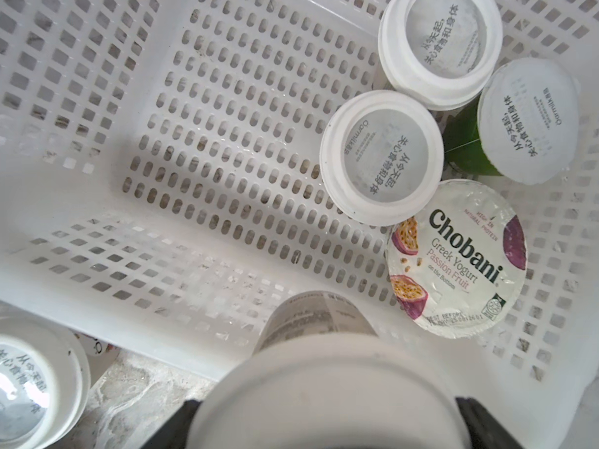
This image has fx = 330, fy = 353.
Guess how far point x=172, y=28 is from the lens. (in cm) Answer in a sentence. I'd estimate 25.7 centimetres.
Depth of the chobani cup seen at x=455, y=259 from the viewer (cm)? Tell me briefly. Looks like 20.6 centimetres.
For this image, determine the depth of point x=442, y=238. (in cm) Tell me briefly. Around 20.3 centimetres.
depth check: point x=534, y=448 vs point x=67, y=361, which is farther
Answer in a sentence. Point x=67, y=361 is further.
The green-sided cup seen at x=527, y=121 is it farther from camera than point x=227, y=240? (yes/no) No
